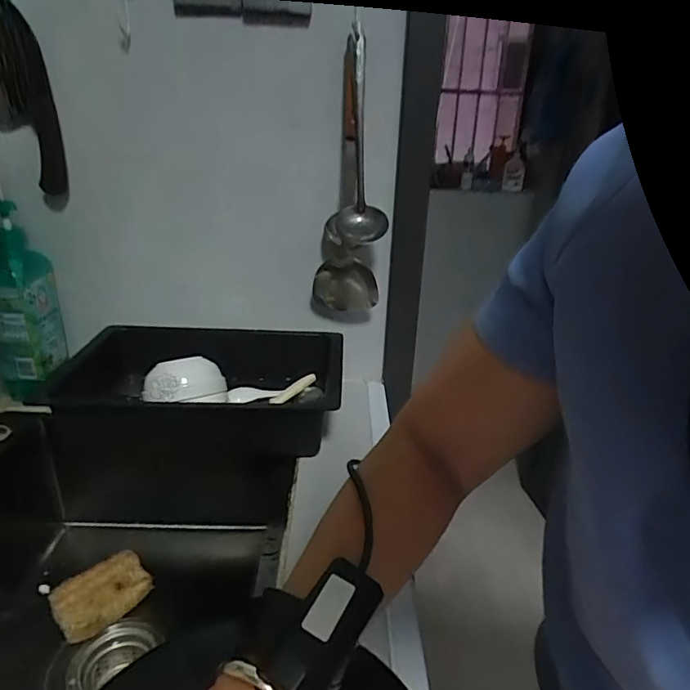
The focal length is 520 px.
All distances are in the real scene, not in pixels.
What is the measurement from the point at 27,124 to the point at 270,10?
13.79 inches

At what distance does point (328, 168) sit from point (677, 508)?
36.30 inches

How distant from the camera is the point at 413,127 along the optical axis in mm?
740

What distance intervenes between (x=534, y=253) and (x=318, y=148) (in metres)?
0.73

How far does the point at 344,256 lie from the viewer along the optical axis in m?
0.74

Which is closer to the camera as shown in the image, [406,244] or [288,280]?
[406,244]

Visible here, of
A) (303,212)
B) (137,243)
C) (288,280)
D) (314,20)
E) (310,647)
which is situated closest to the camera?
(310,647)

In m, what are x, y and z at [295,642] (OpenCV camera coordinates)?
(-0.024, 0.144, 0.249)

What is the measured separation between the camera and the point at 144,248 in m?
0.80

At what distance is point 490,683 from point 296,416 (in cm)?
94.4

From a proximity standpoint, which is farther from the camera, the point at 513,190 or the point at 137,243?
the point at 513,190

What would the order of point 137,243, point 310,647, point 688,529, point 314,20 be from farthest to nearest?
point 137,243, point 314,20, point 310,647, point 688,529

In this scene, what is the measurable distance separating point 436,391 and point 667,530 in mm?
153

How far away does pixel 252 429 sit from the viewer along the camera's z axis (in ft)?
1.94

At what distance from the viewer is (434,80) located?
0.72 meters

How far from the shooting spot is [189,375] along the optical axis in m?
0.68

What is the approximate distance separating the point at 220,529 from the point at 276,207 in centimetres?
57.5

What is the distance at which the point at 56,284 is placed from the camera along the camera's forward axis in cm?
77.9

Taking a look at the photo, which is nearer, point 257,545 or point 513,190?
point 257,545

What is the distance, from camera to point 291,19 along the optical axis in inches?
27.53

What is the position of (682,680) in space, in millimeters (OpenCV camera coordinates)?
(114, 113, 174)

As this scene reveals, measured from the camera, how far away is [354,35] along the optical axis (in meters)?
0.66

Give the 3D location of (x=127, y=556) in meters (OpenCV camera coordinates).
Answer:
(-0.276, 0.268, 0.654)
